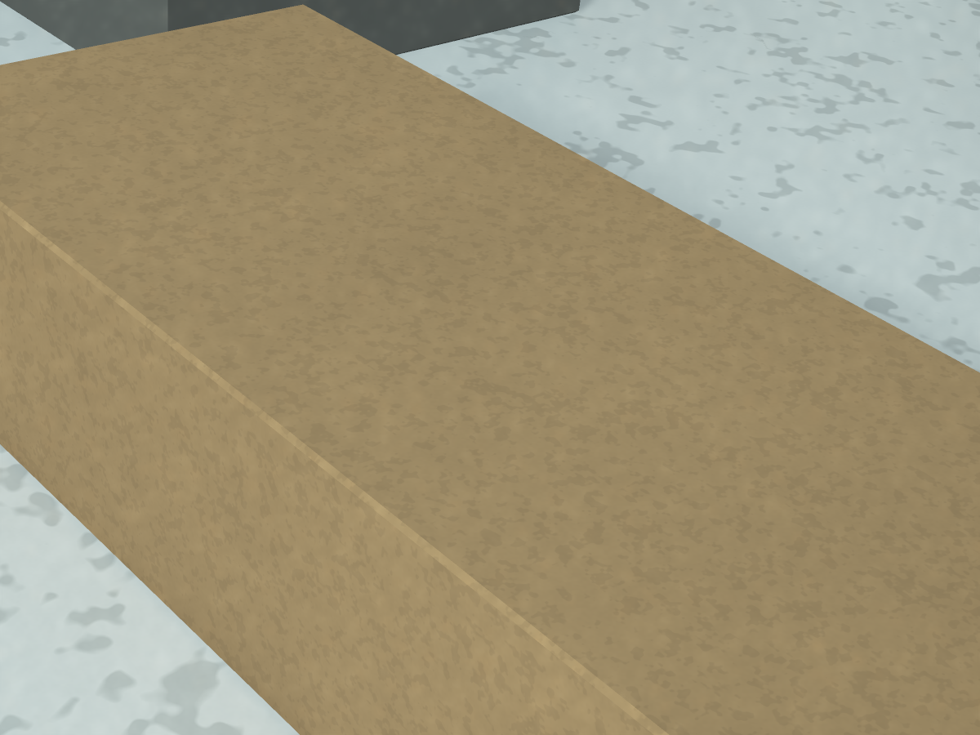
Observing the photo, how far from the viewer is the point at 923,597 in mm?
228

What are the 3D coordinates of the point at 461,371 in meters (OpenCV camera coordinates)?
(-0.004, 0.001, 0.264)

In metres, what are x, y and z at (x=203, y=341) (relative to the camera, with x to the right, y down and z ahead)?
(-0.044, -0.004, 0.264)

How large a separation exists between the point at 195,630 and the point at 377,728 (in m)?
0.05

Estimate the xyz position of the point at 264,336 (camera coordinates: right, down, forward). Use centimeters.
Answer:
(-3.5, -0.5, 26.7)

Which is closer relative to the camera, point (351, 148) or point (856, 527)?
point (856, 527)

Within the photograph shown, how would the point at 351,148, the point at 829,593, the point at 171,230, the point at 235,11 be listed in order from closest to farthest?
the point at 829,593 < the point at 171,230 < the point at 351,148 < the point at 235,11

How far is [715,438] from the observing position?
0.26 m

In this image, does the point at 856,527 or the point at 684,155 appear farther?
the point at 684,155

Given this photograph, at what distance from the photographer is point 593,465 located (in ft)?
0.81

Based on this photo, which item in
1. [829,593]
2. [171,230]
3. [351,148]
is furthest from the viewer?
[351,148]

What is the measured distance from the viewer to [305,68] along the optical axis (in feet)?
1.18

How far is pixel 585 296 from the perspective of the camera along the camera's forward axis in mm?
288

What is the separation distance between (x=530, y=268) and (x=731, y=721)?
11.0 cm

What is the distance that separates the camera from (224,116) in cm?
33.4

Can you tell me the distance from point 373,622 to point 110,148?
0.392ft

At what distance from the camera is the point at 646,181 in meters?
0.45

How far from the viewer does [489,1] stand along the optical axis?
1.727 ft

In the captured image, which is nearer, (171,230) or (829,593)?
(829,593)

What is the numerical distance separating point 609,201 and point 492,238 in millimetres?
29

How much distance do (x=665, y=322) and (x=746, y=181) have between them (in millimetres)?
186

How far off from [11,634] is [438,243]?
96 mm

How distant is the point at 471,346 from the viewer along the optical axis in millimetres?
270
